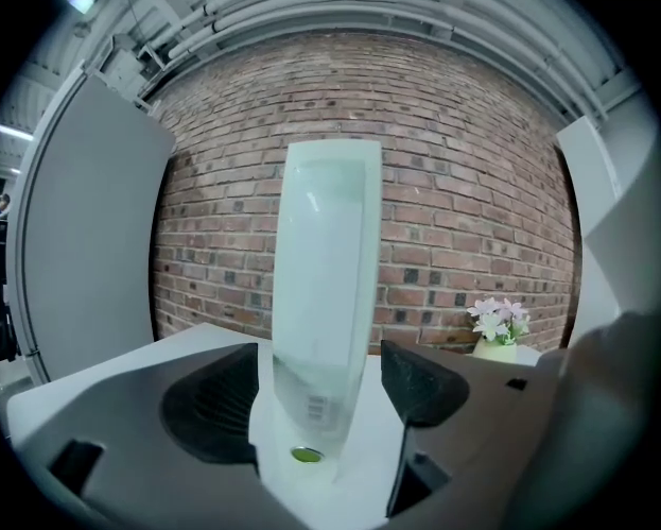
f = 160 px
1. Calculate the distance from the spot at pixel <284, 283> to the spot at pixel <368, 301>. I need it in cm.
About 4.3 cm, straight-line.
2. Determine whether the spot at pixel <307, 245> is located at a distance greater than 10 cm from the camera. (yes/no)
no
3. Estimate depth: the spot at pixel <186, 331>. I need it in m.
The spot at pixel <186, 331> sits about 0.367 m away.
